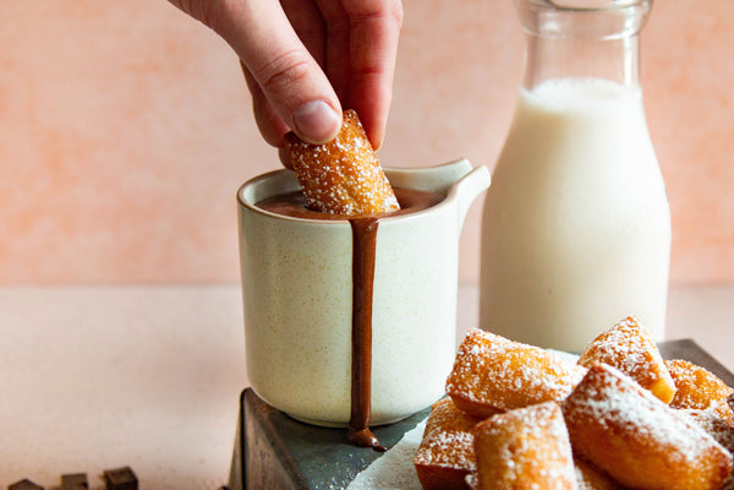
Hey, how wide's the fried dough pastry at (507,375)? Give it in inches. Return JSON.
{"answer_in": 0.9}
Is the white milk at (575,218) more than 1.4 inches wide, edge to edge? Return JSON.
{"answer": true}
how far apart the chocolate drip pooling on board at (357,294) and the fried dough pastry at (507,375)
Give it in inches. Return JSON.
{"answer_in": 2.3}
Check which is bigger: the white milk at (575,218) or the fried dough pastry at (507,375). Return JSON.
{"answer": "white milk"}
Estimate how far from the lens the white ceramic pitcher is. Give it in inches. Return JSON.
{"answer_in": 18.4}
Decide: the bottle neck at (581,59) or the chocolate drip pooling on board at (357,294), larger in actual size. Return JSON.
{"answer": "chocolate drip pooling on board"}
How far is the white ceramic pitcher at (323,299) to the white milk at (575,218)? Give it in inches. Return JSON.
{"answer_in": 5.8}
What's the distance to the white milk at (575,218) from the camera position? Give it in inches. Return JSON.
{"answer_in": 22.5}
